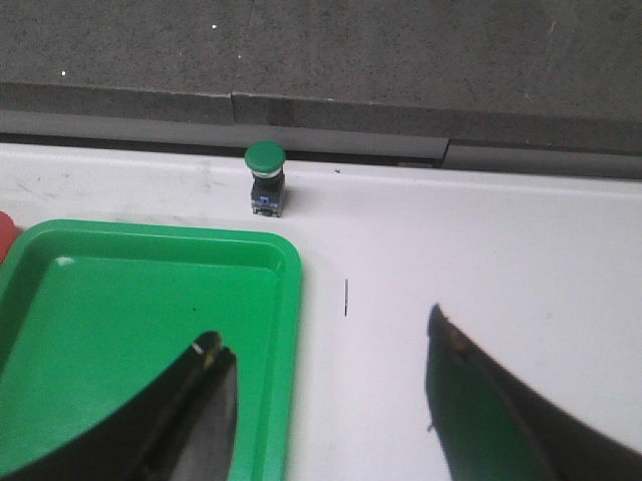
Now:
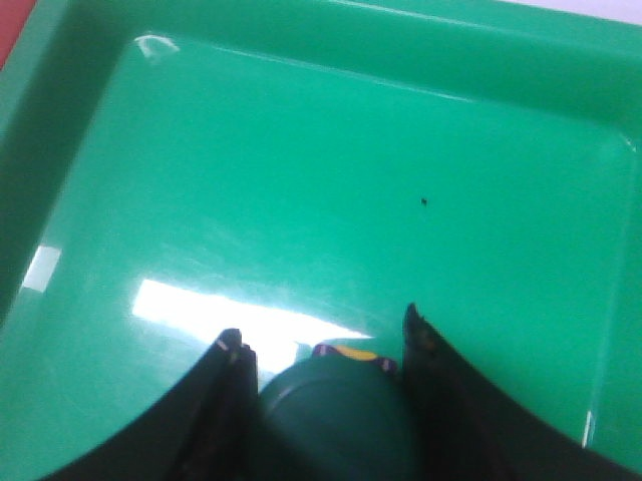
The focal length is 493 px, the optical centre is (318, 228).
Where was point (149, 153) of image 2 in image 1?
[63, 311]
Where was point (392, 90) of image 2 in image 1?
[178, 266]
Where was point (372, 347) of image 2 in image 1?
hidden
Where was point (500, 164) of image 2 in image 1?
[225, 289]
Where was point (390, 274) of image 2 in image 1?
[181, 342]
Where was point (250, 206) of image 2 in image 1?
[115, 326]
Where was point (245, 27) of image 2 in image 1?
[108, 249]
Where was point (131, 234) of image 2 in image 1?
[56, 348]
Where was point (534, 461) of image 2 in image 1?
on the gripper
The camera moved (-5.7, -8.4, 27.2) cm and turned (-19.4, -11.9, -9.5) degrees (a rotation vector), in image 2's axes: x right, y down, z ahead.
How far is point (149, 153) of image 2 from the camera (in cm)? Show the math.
Same point in image 1: (63, 311)
Lens distortion: small
Corrected for the turn = (63, 311) rotated by (19.4, 11.9, 9.5) degrees = (184, 110)
Disparity in y = 110 − 153 = -43 px
Pixels from centre = 110 − 228 = -118 px
Depth = (focal length × move down − pixels from centre × move ahead) ÷ disparity = (493 × (-8.4) − (-118) × 27.2) ÷ (-43) = (-4141.2 − (-3209.6)) ÷ (-43) = -931.6 ÷ (-43) = 21.7 cm
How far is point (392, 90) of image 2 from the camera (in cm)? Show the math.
Same point in image 1: (178, 266)
Lens distortion: small
Corrected for the turn = (178, 266) rotated by (19.4, 11.9, 9.5) degrees = (291, 82)
Disparity in x = 291 − 392 = -101 px
Pixels from centre = 291 − 318 = -27 px
Depth = (focal length × move right − pixels from centre × move ahead) ÷ disparity = (493 × (-5.7) − (-27) × 27.2) ÷ (-101) = (-2810.1 − (-734.4)) ÷ (-101) = -2075.7 ÷ (-101) = 20.6 cm
